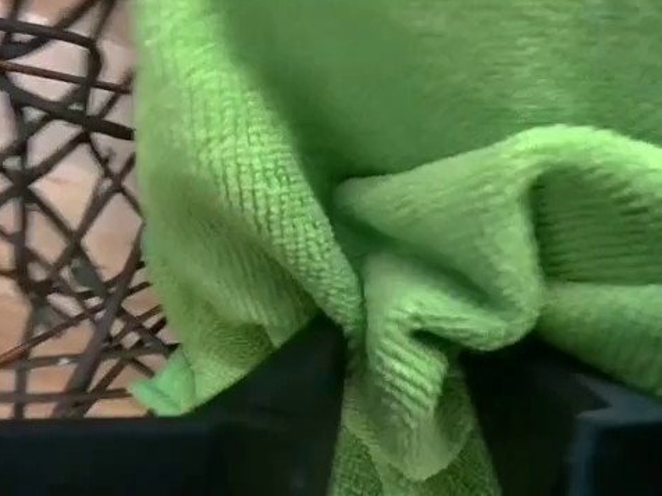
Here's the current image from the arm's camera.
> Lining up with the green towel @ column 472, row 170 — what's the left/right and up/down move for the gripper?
Right by 0.6 cm; up by 4.2 cm
